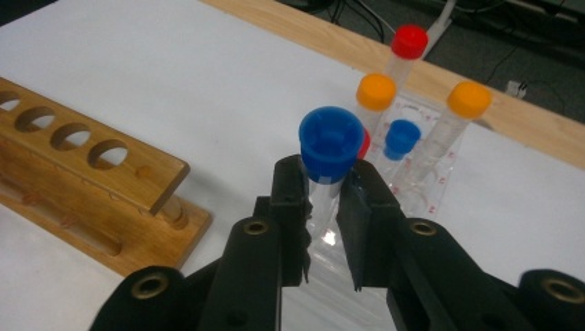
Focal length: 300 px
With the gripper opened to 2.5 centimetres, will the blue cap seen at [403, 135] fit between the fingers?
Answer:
Yes
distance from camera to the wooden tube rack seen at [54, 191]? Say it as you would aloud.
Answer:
Twenty-four centimetres
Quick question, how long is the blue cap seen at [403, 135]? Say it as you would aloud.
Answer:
Two centimetres
